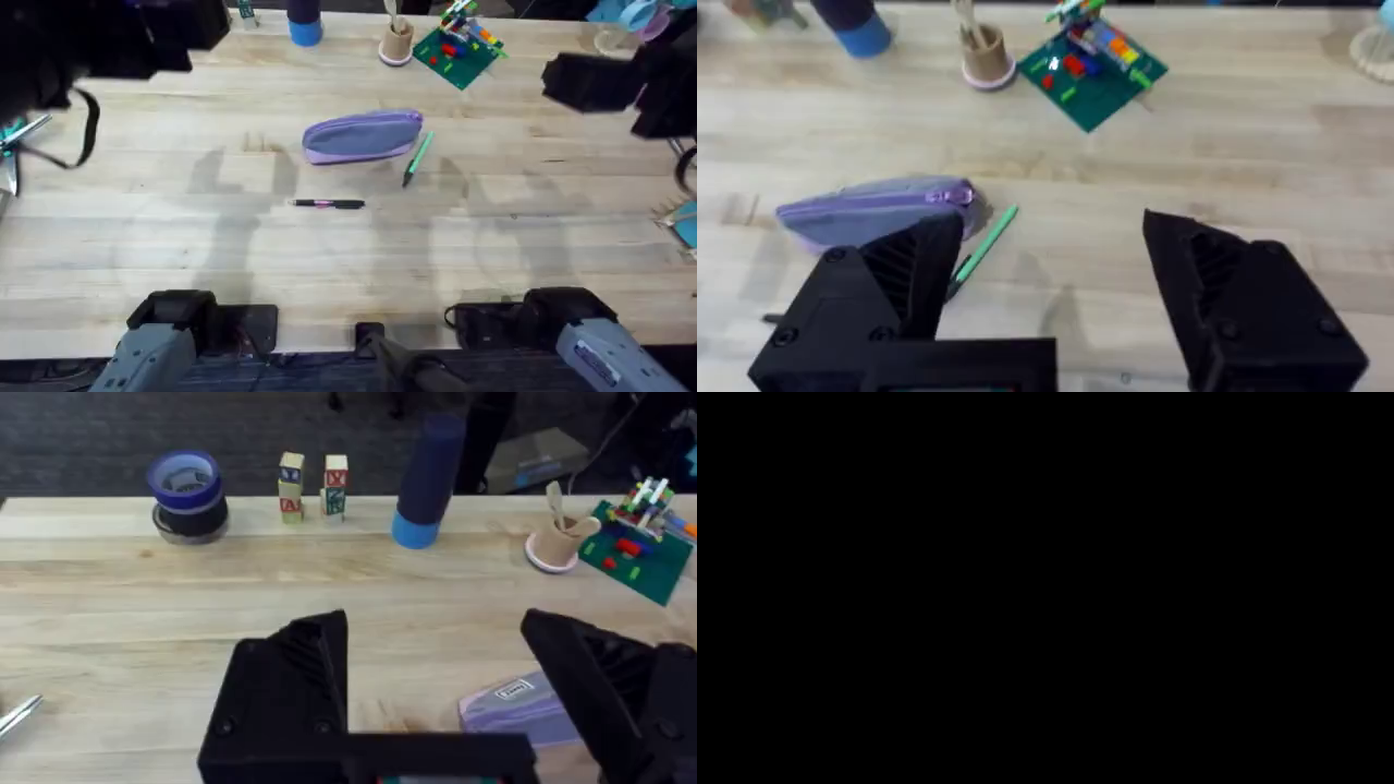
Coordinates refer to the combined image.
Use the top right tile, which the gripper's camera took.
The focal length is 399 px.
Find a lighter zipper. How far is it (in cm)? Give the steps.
Pixel: (895, 200)
Edge pixels: (779, 221), (981, 204)
Size in pixels = sqrt((981 - 779)^2 + (221 - 204)^2) = 203 px
Real size ≈ 22.8 cm
Depth = focal length * real size / size in pixels = 399 * 22.8 / 203 = 44.8 cm
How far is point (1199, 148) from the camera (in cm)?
52.1
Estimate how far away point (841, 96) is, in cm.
59.7
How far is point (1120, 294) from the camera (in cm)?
45.5
